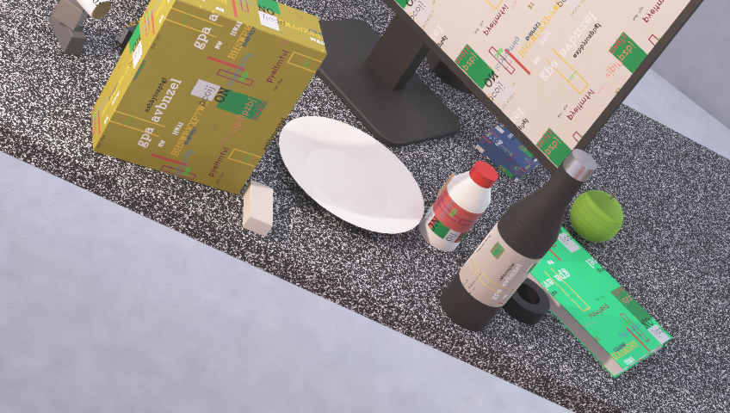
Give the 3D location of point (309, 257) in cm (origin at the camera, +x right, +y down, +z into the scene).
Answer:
(-5.8, 5.3, 149.3)

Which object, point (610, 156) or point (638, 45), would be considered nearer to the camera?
point (638, 45)

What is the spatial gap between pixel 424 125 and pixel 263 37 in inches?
18.12

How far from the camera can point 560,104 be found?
166.5 centimetres

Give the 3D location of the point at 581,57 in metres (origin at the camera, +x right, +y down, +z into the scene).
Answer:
(0.246, -0.170, 1.638)

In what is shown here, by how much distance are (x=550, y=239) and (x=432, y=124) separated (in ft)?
1.240

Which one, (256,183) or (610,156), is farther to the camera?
(610,156)

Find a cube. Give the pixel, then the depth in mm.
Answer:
(70, 14), 1517 mm

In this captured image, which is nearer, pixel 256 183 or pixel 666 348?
pixel 256 183

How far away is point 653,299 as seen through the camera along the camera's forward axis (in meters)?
1.798

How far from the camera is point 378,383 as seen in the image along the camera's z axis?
2627mm

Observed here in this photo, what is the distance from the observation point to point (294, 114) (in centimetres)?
168.1

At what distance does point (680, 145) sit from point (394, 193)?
2.277ft

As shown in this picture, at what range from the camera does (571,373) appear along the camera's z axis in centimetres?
158.5

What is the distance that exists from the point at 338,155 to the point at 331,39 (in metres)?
0.239

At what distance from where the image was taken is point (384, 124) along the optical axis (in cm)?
175.1

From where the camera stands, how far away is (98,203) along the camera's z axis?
259.1cm

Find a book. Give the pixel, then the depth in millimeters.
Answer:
(596, 307), 1679 millimeters

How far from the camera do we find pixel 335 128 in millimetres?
1677
